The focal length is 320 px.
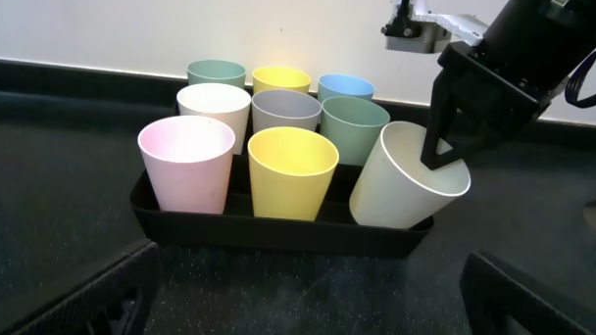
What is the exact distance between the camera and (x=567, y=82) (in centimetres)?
19.0

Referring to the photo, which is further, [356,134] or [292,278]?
[356,134]

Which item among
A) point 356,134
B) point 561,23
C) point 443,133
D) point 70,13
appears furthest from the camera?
point 70,13

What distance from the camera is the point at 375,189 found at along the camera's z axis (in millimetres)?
270

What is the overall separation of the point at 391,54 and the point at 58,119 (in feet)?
1.657

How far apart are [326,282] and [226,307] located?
0.084 metres

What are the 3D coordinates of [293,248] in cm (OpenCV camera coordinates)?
(-0.4, 7.3, 28.5)

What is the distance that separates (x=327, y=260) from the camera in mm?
289

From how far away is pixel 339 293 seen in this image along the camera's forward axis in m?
0.261

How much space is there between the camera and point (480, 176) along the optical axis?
459mm

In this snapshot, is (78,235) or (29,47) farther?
(29,47)

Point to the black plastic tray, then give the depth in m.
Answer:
[280, 230], 0.271 m

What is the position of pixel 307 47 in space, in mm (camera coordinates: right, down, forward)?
(15, -191, 505)

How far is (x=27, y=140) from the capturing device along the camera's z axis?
381 mm

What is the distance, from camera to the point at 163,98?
50.5cm

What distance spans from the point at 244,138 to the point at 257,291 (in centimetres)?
19.0

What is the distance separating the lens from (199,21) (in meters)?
0.477

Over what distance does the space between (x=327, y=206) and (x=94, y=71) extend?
420mm
